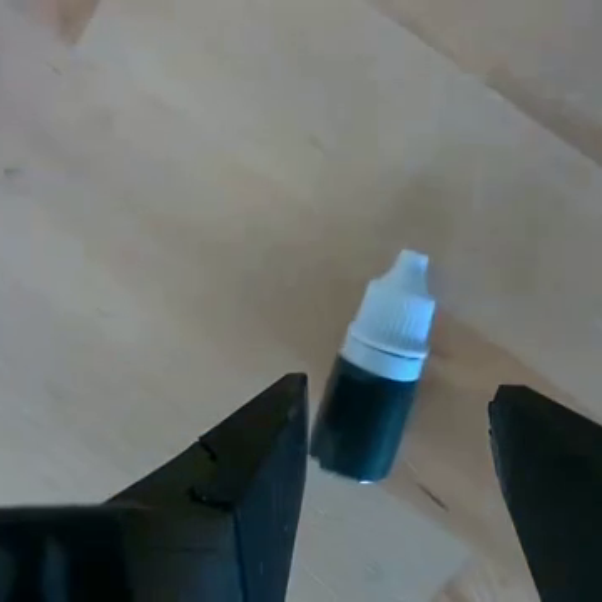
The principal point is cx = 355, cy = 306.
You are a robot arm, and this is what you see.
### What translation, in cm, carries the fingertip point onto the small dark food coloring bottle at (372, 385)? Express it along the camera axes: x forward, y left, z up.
0.4, 0.7, 0.3

